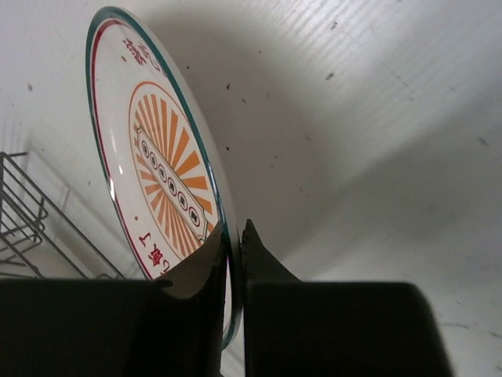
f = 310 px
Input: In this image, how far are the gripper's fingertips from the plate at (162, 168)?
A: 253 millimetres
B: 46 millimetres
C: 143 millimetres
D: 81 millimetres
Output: D: 81 millimetres
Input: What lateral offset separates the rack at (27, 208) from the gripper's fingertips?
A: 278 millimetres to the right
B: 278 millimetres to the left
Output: B: 278 millimetres to the left
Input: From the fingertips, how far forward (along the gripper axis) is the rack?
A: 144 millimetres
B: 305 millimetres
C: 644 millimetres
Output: A: 144 millimetres
